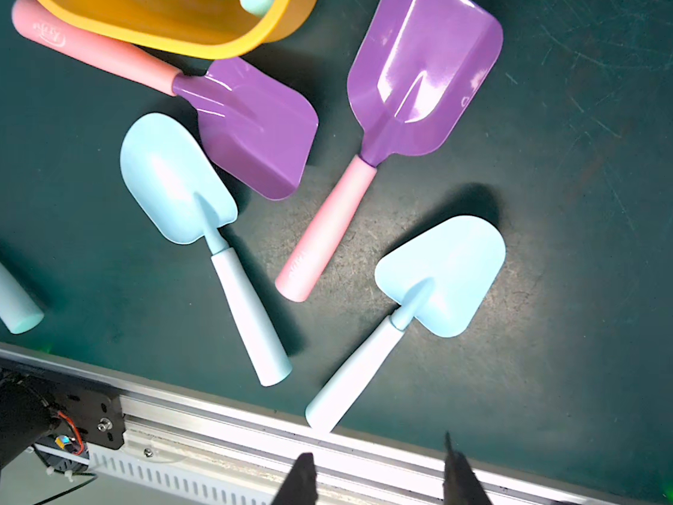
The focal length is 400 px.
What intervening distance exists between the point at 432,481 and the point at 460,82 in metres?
0.292

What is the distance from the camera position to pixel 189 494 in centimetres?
43.6

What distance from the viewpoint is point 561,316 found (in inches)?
10.15

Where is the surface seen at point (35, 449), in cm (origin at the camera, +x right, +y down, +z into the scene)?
(-33.6, 20.7, 48.5)

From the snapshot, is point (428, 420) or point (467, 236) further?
point (428, 420)

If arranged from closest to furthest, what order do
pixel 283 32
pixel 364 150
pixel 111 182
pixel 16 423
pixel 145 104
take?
pixel 283 32 < pixel 364 150 < pixel 145 104 < pixel 111 182 < pixel 16 423

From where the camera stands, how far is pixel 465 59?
0.212 m

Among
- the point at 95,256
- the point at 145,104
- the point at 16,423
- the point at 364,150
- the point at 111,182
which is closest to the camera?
the point at 364,150

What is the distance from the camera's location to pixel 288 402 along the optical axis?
0.355 meters

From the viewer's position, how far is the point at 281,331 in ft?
1.087

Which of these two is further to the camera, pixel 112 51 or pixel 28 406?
pixel 28 406

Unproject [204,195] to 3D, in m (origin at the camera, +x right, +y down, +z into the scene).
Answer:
(-0.093, -0.038, 0.300)

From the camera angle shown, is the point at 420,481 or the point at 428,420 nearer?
the point at 428,420

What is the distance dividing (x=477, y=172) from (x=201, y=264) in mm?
219

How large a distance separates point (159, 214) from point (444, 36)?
0.227 m

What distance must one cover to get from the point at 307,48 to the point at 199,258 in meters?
0.170

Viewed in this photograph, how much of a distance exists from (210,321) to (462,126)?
0.807 ft

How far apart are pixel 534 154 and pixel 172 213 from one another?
0.829 feet

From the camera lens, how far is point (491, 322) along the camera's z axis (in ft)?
0.900

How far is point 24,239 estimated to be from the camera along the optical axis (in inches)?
14.94

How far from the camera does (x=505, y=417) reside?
0.970ft

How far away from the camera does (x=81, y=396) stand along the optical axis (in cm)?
41.8

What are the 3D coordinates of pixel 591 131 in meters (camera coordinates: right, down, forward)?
(0.145, -0.064, 0.218)
